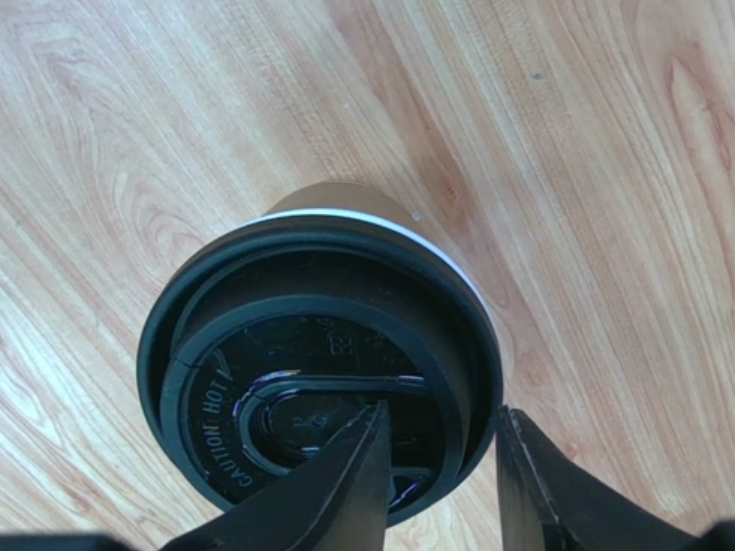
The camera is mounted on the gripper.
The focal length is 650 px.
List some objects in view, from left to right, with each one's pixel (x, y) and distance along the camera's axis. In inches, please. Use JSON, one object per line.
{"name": "black plastic part", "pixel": [277, 330], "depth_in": 5.4}
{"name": "brown paper cup", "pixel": [358, 199], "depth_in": 8.0}

